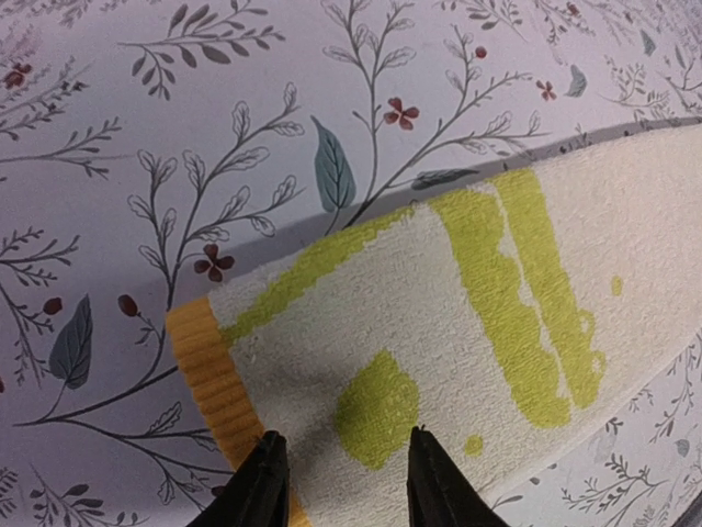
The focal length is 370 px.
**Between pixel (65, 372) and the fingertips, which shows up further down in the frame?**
The fingertips

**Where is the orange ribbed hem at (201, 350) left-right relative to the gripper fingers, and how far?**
Left 0.041 m

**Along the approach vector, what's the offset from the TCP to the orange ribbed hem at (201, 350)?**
About 0.013 m

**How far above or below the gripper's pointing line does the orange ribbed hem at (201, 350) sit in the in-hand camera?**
Up 0.023 m

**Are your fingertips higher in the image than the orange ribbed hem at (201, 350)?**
No

